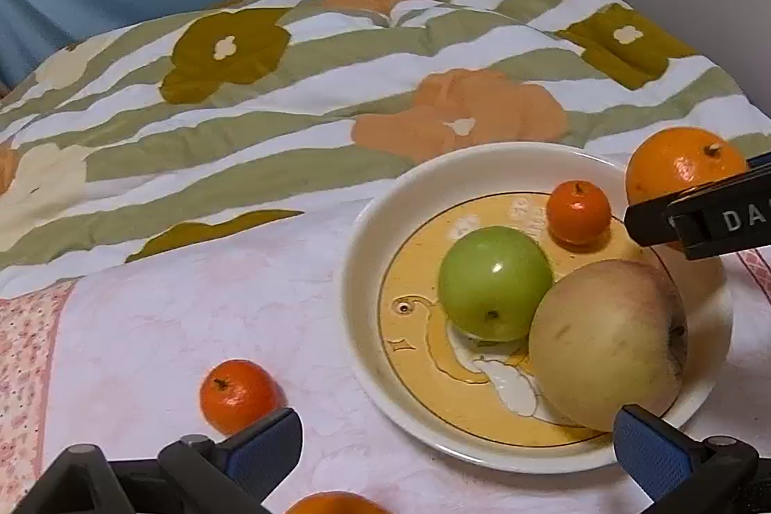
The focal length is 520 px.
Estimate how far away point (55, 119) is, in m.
0.72
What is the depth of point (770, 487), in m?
0.09
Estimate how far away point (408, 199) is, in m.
0.29
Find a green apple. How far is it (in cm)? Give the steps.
Pixel: (494, 282)
Edge pixels: (466, 335), (518, 230)
Size in pixels = sqrt((518 - 466)^2 + (335 - 230)^2) = 117 px
True size: about 5.4 cm
Distance = focal length * true size / size in pixels = 520 * 5.4 / 117 = 24.0 cm
